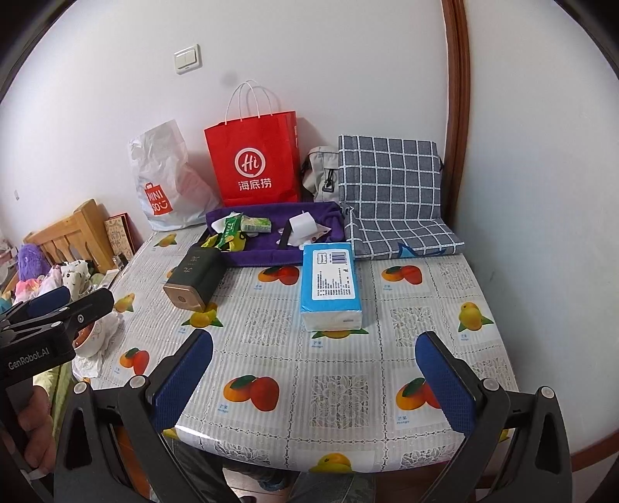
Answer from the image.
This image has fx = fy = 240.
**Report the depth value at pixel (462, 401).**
6.2 centimetres

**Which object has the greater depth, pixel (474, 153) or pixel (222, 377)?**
pixel (474, 153)

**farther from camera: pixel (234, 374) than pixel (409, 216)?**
no

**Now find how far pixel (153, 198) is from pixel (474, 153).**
93.3 centimetres

